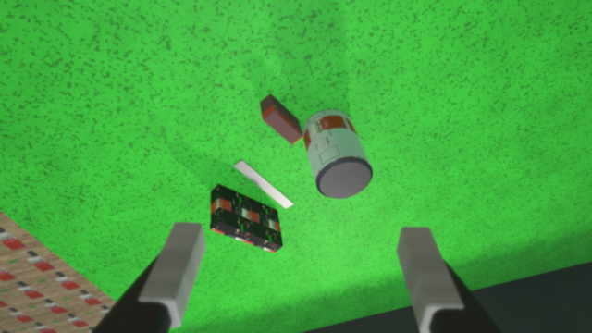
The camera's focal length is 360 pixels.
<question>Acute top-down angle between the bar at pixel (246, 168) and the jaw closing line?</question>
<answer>56 deg</answer>
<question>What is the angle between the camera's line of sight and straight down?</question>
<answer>44 deg</answer>
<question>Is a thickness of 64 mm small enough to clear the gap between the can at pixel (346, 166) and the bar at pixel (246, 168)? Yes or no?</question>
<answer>yes</answer>
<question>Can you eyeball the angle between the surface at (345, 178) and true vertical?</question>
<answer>90 deg</answer>
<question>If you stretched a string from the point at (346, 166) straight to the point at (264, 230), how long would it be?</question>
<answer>209 mm</answer>
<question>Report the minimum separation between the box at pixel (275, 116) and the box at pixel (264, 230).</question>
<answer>148 mm</answer>
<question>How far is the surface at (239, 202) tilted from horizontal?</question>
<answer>90 deg</answer>
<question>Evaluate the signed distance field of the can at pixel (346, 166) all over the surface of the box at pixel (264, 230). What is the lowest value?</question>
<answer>143 mm</answer>
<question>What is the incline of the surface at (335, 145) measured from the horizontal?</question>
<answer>90 deg</answer>
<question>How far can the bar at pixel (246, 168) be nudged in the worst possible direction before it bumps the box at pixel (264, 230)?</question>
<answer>14 mm</answer>
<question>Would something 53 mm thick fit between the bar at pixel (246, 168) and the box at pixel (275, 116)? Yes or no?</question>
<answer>yes</answer>
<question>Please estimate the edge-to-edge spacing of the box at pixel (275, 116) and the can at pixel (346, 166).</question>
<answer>10 mm</answer>
